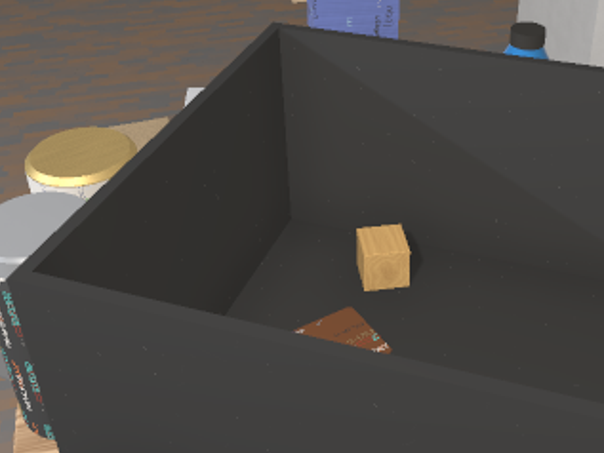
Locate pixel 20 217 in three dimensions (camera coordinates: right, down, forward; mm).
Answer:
(-153, -5, 495)

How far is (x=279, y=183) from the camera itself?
0.679m

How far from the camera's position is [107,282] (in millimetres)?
474

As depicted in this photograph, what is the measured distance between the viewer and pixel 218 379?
1.291ft

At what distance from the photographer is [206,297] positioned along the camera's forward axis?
595 mm

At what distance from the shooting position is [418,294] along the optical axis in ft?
2.090

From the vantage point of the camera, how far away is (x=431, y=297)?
24.91 inches

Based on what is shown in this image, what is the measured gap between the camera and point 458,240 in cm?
66.8

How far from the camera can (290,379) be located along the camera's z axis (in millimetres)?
375

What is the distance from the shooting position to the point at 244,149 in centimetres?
60.6
